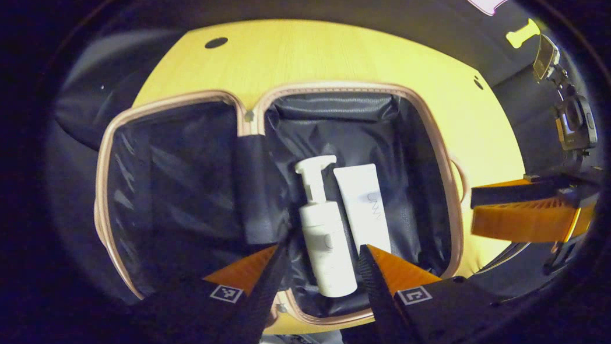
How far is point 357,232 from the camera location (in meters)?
0.23

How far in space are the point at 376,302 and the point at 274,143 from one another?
218 millimetres

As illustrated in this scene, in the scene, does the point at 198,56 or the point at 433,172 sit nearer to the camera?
the point at 433,172

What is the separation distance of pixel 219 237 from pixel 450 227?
28.7 cm

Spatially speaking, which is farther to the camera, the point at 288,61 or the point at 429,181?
the point at 288,61

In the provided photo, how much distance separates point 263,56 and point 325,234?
37.8 centimetres

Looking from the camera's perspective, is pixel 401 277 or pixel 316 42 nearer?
pixel 401 277

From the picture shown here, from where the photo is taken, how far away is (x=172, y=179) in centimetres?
18.0

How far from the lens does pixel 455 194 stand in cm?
18.9

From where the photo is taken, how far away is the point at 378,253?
12.0cm

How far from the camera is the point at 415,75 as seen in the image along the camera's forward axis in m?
0.35

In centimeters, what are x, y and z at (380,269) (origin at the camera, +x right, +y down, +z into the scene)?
(4.4, 7.0, 9.6)

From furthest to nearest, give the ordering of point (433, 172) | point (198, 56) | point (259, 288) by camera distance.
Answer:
1. point (198, 56)
2. point (433, 172)
3. point (259, 288)

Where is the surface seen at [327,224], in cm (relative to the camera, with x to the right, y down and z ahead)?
(2.2, 6.4, 19.7)

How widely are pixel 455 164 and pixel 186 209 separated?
0.38 meters

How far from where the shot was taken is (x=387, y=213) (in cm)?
23.8

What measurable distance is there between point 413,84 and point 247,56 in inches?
14.87

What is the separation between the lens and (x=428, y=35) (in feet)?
1.06

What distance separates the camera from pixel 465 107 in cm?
35.4

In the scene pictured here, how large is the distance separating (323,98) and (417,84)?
29.9 cm

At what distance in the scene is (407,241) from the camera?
233 mm

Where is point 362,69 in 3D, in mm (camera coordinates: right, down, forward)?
(113, -246, 331)

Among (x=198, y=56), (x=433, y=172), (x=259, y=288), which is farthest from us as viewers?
(x=198, y=56)
